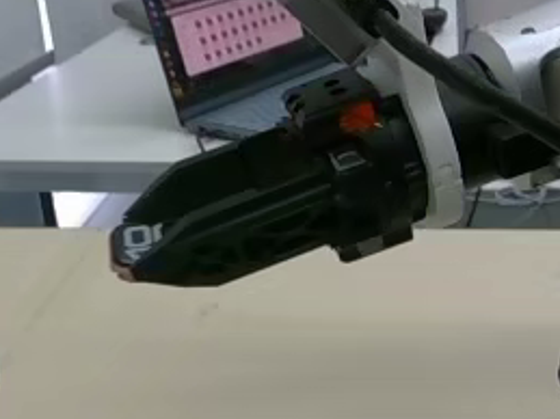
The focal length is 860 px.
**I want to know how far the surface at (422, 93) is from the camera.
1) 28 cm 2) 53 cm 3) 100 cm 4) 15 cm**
1)

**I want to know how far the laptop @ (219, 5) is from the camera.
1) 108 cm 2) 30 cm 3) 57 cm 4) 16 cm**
1)

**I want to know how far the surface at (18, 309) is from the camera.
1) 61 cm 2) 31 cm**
1)

